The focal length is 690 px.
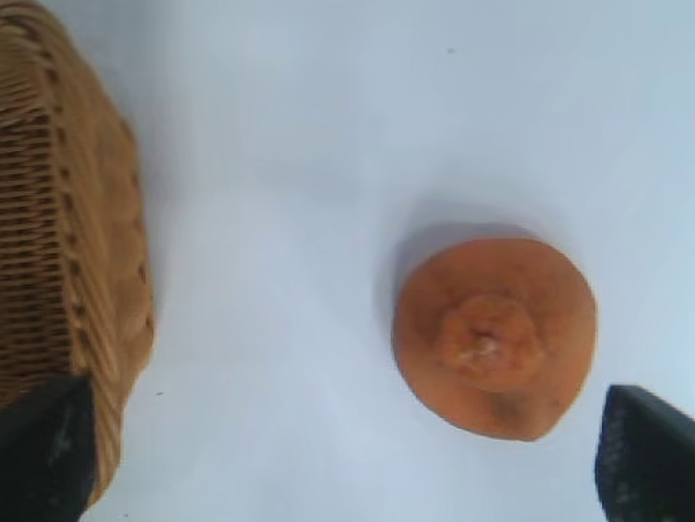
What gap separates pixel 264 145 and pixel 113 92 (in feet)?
0.26

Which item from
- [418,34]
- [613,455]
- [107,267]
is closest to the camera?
[613,455]

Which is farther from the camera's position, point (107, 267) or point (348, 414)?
point (348, 414)

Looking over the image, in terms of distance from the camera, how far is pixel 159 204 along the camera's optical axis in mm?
330

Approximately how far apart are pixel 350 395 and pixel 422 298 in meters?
0.07

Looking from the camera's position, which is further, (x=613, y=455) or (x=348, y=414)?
(x=348, y=414)

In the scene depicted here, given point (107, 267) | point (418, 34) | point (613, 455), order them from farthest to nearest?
1. point (418, 34)
2. point (107, 267)
3. point (613, 455)

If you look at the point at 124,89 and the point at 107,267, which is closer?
the point at 107,267

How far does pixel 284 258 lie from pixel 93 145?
11.0 cm

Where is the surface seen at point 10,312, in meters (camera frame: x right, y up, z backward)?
(-0.166, -0.025, -0.343)

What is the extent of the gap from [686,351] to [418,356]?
11.8cm

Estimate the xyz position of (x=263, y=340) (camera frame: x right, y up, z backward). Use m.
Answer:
(-0.040, -0.038, -0.326)

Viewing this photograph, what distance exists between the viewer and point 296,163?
318 mm

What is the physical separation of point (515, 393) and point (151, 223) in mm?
186

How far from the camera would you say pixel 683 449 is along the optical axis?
96 millimetres

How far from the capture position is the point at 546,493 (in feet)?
1.02

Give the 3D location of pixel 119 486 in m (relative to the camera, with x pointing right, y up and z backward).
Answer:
(-0.112, -0.111, -0.344)

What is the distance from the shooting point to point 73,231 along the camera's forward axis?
23.6cm

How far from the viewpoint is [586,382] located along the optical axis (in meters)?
0.30

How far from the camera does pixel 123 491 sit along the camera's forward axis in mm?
344

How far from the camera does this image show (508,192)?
0.994 feet

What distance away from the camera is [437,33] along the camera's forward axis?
0.30m

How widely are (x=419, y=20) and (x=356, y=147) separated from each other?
0.202ft
